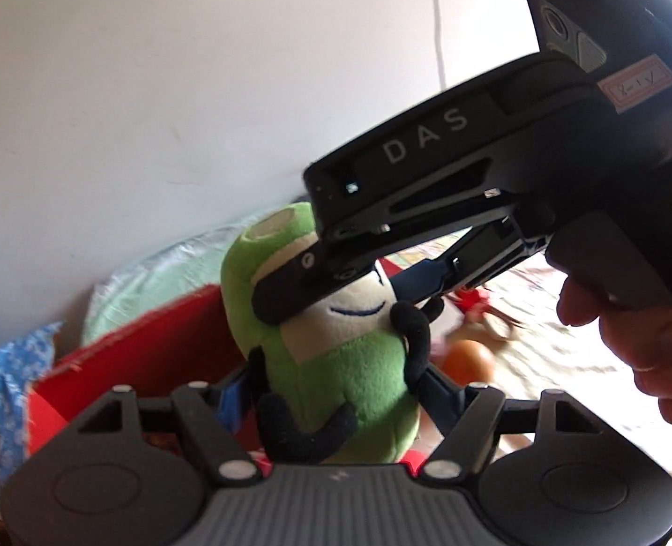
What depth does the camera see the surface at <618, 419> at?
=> About 25.1 centimeters from the camera.
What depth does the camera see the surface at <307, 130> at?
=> About 64.5 centimeters from the camera.
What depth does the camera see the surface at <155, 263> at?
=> About 59.4 centimeters from the camera.
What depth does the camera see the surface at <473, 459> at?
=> About 6.0 centimeters from the camera.
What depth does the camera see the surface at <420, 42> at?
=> About 63.5 centimeters from the camera.
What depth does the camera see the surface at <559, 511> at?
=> About 4.1 centimeters from the camera.
